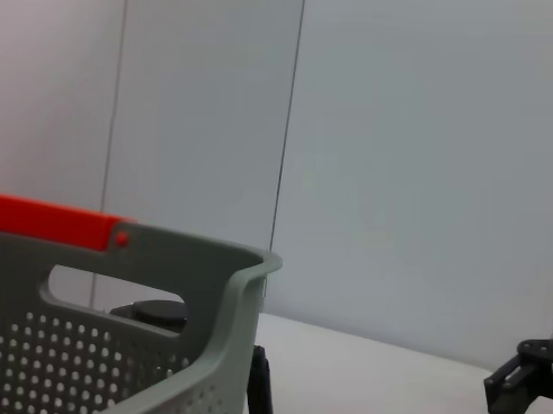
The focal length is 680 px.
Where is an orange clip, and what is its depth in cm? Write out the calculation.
Position in the image: (27, 216)
Endpoints: (29, 237), (35, 200)
Size in the image = sqrt((35 - 29)^2 + (237 - 200)^2) = 37 px
True size ≈ 2.4 cm
Depth = focal length * true size / size in the image = 680 * 2.4 / 37 = 44.1 cm
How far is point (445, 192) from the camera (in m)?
0.877
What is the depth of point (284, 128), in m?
0.954
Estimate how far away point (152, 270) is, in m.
0.422
